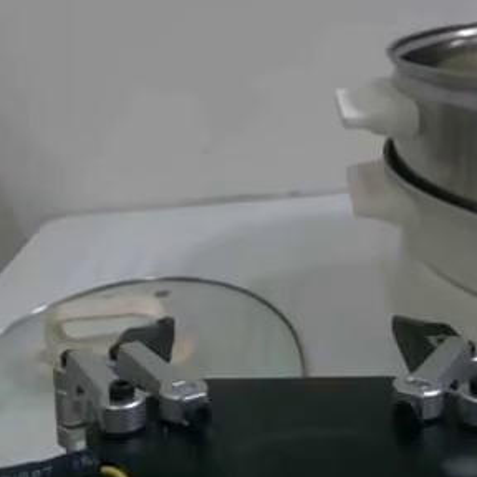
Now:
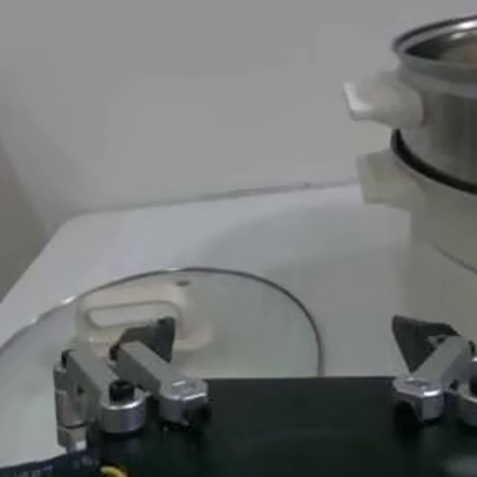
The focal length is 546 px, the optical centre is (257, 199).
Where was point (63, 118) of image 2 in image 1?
[44, 116]
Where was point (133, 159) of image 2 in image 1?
[116, 161]
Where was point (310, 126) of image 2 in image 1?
[300, 132]
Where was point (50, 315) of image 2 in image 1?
[19, 325]
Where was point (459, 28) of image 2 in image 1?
[458, 36]
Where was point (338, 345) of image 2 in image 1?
[323, 361]
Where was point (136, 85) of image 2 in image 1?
[121, 84]
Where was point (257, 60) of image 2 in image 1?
[247, 62]
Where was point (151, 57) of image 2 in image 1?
[137, 56]
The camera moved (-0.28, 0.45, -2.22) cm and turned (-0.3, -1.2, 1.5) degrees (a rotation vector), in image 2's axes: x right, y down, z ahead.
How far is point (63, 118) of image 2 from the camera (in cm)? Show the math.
In image 1: (44, 116)
Lens distortion: small
Without the rotation = (44, 116) rotated by (0.3, 1.2, -1.5) degrees = (55, 119)
Disparity in x = 55 − 63 = -8 px, too small to triangulate
Depth by eye ≈ 69.5 cm
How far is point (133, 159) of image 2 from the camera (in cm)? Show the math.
In image 1: (116, 161)
Lens distortion: small
Without the rotation = (116, 161) rotated by (0.3, 1.2, -1.5) degrees = (127, 162)
Disparity in x = 127 − 133 = -6 px, too small to triangulate
Depth by eye ≈ 71.4 cm
